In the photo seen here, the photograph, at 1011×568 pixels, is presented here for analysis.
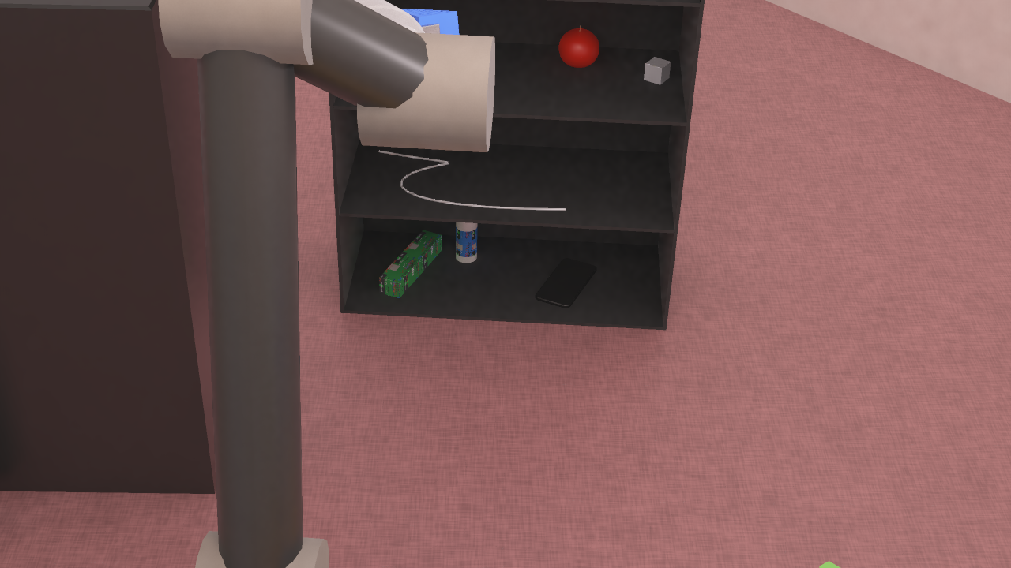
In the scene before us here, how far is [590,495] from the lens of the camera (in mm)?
2419

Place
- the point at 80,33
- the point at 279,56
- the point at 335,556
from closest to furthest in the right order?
the point at 279,56 → the point at 80,33 → the point at 335,556

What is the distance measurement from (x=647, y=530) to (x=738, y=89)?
1638 mm

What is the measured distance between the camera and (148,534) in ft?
7.607

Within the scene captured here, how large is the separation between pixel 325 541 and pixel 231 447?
0.392 feet

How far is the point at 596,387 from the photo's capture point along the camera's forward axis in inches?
104.57

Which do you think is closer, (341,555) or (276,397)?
(276,397)

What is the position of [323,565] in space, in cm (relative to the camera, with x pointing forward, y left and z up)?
(98.5, 12.8, -19.8)

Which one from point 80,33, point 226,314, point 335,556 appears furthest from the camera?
point 335,556

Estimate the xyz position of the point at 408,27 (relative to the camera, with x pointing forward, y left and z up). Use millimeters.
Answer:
(963, 66, 177)

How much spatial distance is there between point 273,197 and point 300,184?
240.6cm

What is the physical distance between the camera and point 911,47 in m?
3.801

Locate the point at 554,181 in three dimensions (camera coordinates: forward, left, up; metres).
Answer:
(2.803, -0.099, 0.206)

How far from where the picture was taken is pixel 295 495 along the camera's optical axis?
93.8cm

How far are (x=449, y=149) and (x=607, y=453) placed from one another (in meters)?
1.671

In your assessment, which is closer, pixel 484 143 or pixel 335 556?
pixel 484 143

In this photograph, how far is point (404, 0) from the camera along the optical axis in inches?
107.86

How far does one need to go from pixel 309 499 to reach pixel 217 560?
146.0cm

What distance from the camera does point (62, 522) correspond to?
2.335 m

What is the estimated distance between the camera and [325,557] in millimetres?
990

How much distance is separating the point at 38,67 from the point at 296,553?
1189mm

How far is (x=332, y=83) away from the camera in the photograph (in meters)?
0.848
